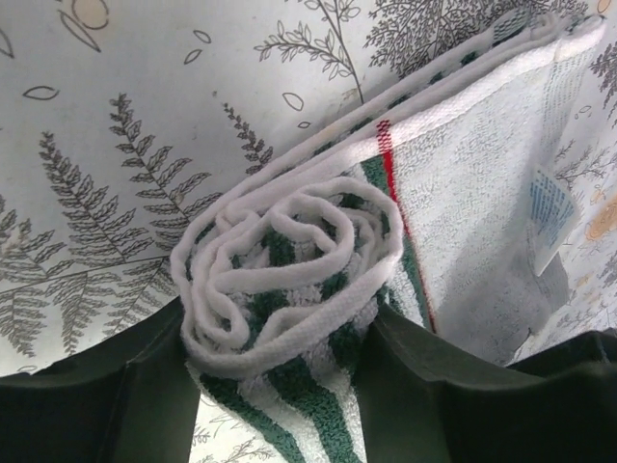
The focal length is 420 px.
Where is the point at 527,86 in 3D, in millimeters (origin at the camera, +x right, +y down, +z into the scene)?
(82, -54, 159)

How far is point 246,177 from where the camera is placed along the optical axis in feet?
0.435

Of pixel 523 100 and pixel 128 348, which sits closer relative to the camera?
pixel 128 348

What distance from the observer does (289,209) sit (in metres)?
0.118

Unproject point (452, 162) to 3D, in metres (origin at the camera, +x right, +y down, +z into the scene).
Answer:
(0.053, -0.026, 0.157)

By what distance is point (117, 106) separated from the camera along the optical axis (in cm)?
10.1

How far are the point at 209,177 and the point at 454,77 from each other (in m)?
0.087

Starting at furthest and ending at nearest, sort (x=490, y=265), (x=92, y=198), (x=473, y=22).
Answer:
(x=490, y=265) → (x=473, y=22) → (x=92, y=198)

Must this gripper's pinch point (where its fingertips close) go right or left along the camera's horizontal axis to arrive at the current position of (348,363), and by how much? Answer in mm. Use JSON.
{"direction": "right", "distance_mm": 22}

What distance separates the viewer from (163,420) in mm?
90

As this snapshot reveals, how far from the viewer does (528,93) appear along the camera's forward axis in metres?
0.162

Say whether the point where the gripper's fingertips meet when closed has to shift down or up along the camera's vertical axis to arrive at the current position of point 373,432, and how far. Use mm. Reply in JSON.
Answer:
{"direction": "down", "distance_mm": 31}

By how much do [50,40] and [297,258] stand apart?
0.077 m

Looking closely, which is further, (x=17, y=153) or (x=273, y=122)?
(x=273, y=122)

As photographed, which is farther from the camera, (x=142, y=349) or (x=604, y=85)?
(x=604, y=85)

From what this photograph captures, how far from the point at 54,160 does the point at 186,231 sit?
42mm

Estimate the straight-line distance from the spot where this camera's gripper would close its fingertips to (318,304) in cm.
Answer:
4.5

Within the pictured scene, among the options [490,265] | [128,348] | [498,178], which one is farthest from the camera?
[490,265]

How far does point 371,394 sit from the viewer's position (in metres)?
0.110

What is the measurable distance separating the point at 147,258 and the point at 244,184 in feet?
0.126

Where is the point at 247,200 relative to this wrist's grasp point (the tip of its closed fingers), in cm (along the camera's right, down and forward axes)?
(-0.8, -3.0, -2.3)

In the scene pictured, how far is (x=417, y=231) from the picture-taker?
0.166 m

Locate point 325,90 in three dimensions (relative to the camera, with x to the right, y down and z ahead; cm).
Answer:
(0.5, -4.4, 13.1)

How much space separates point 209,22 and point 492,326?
8.33 inches

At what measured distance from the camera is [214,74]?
0.110 metres

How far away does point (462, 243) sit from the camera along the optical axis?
0.187 m

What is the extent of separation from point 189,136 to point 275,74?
30 mm
